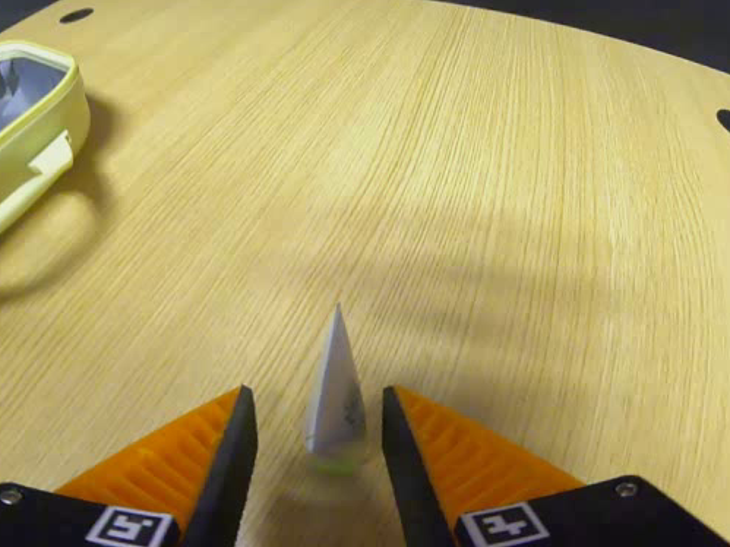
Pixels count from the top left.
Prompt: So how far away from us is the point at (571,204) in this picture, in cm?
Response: 29.7 cm

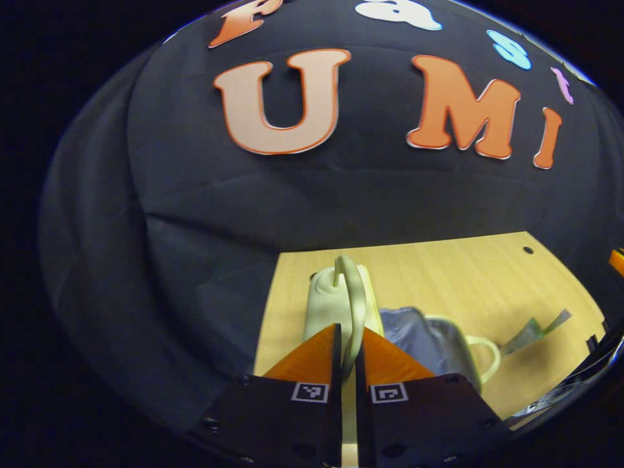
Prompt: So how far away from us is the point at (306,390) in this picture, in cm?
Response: 6.4 cm

